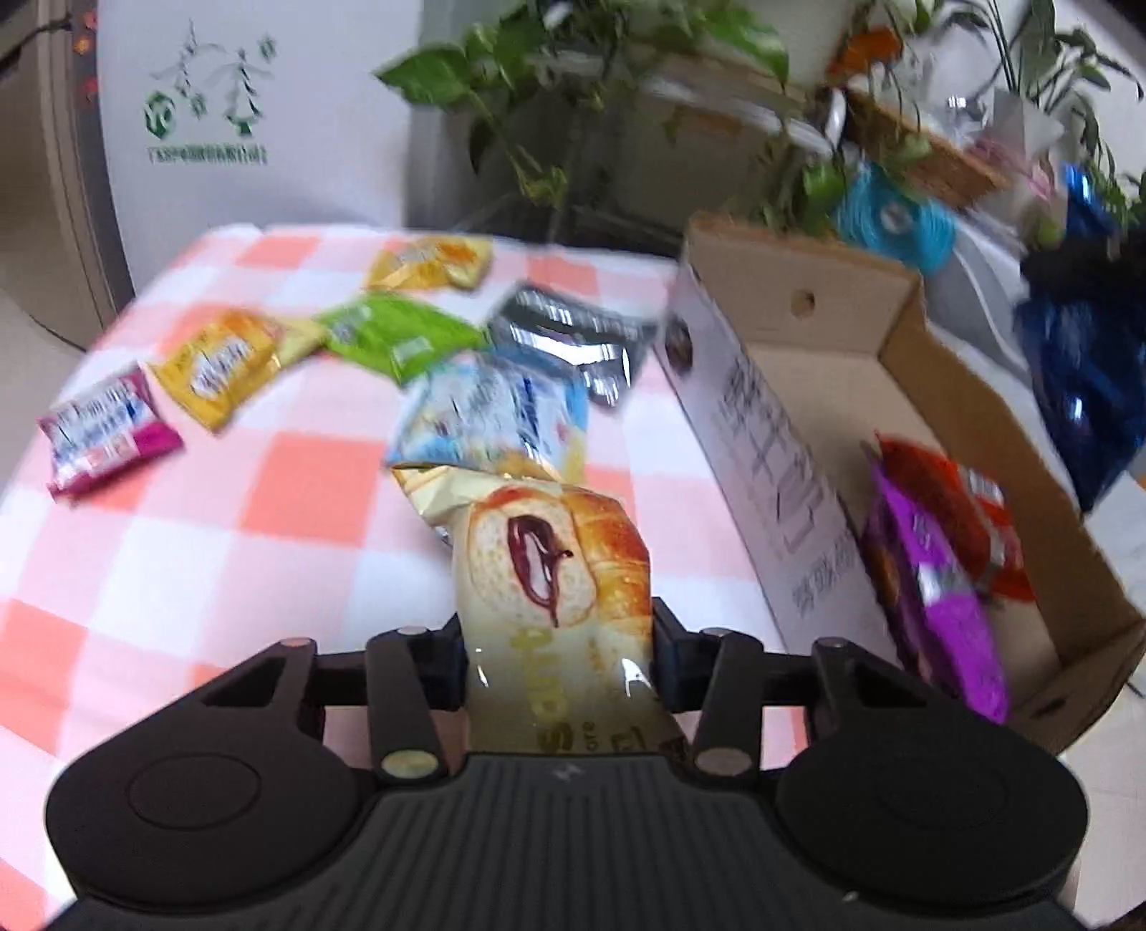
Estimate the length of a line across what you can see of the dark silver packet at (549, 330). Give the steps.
True size: about 7.9 cm
Edge pixels: (500, 309), (640, 368)
Apparent size = sqrt((640 - 500)^2 + (368 - 309)^2) = 152 px
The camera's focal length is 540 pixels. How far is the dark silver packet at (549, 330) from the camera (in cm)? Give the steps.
Depth = focal length * true size / apparent size = 540 * 7.9 / 152 = 28.1 cm
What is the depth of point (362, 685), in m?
0.088
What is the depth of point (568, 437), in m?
0.232
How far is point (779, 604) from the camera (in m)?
0.202
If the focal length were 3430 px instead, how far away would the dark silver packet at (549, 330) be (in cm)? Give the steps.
Depth = focal length * true size / apparent size = 3430 * 7.9 / 152 = 178.3 cm
